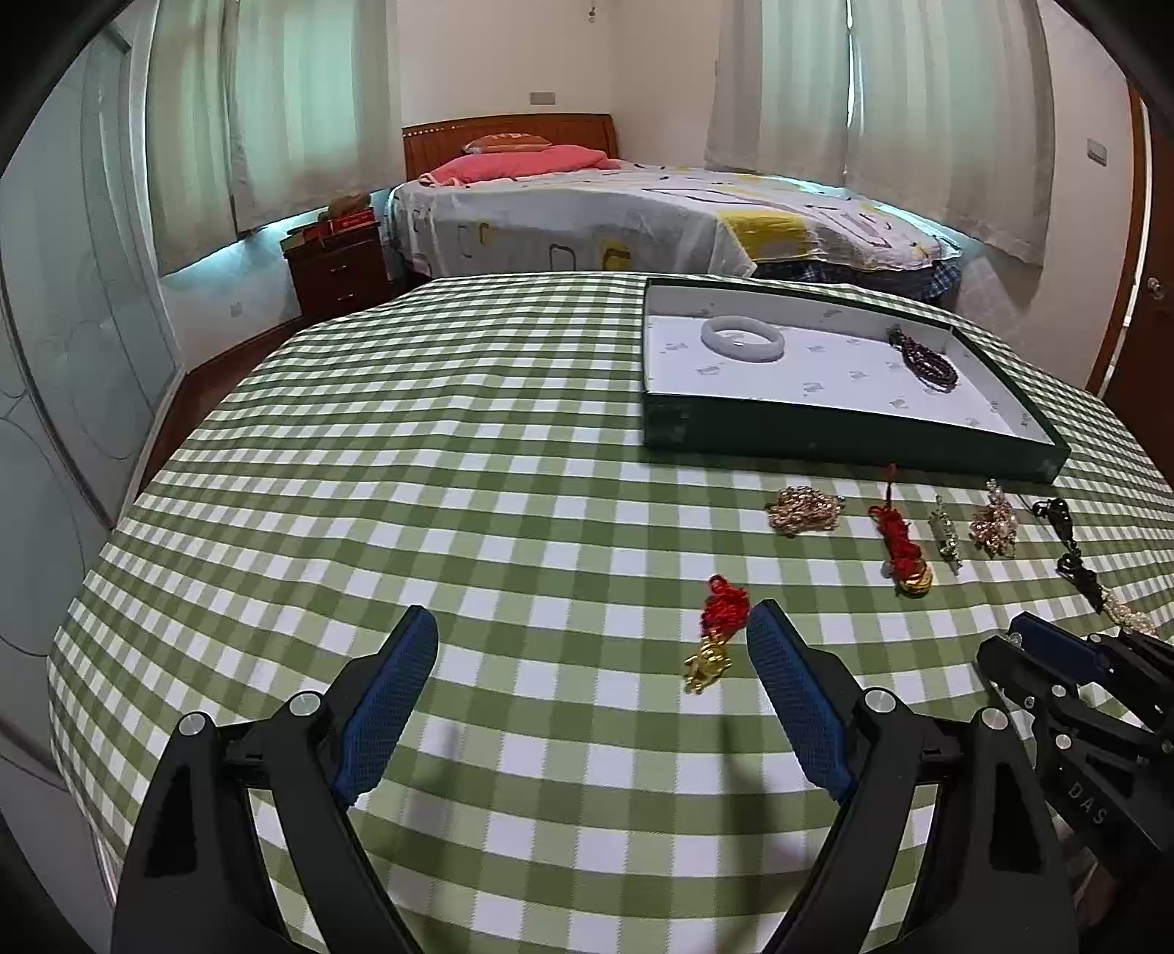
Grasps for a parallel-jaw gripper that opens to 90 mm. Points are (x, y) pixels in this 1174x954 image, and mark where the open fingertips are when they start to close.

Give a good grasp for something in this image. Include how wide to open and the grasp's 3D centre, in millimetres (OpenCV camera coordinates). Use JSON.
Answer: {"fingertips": [[923, 534], [963, 534]], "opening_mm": 32, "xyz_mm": [186, 23, 183]}

